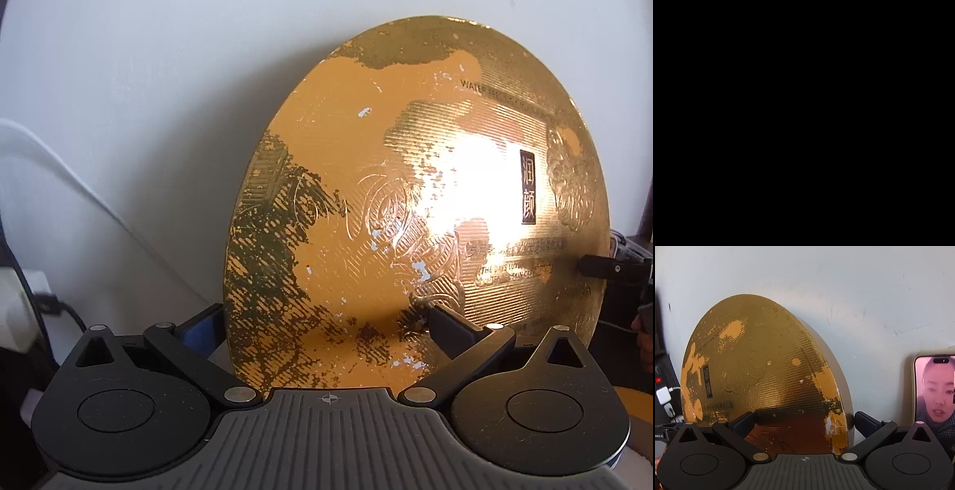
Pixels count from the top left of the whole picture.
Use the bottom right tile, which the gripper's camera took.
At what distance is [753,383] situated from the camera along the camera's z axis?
131 mm

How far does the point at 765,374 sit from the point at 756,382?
0.041 ft

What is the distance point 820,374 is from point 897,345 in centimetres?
12.9

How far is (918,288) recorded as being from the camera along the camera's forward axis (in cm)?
13.1

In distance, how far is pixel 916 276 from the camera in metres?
0.127

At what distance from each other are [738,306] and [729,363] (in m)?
0.059

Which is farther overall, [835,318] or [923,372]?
[835,318]

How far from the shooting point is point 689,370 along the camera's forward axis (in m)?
0.190

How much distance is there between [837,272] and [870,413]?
205 millimetres

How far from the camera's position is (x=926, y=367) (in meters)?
0.135

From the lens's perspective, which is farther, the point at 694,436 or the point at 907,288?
the point at 907,288

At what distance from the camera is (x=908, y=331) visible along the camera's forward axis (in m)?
0.156

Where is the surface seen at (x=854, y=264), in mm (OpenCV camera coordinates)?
(62, -132, 153)

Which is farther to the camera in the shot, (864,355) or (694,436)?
(864,355)

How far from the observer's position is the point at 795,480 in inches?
1.65

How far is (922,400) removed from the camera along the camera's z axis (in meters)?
0.145

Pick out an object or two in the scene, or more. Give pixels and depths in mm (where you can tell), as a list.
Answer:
- white wall (845, 293): 172 mm
- phone (940, 402)

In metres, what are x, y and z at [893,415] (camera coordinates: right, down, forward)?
(0.135, 0.071, 0.195)
